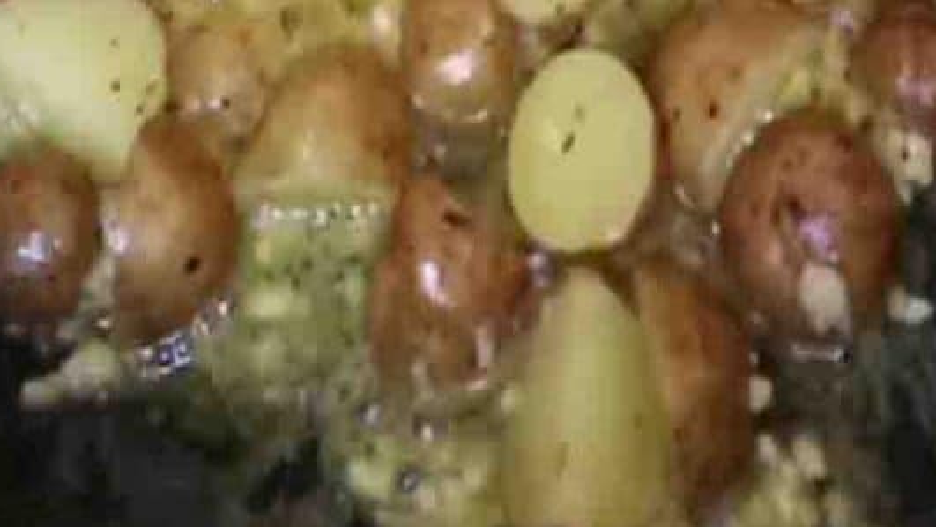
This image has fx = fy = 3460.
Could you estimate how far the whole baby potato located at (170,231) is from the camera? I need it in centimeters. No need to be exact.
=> 53
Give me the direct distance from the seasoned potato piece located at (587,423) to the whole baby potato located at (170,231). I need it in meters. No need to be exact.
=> 0.07
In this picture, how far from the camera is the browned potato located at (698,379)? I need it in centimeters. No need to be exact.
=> 50
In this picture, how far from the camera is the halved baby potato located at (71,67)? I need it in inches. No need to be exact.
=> 21
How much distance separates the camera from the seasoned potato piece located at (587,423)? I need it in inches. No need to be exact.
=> 20
